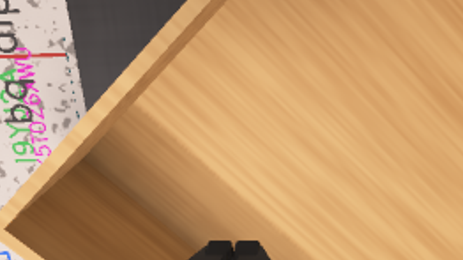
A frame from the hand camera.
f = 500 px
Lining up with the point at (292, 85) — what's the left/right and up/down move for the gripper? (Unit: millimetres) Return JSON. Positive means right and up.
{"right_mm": 19, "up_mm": 25}
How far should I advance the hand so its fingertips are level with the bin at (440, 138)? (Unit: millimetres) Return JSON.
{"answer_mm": 147}
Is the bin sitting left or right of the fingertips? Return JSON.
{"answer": "right"}
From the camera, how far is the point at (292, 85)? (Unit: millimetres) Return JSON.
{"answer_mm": 284}
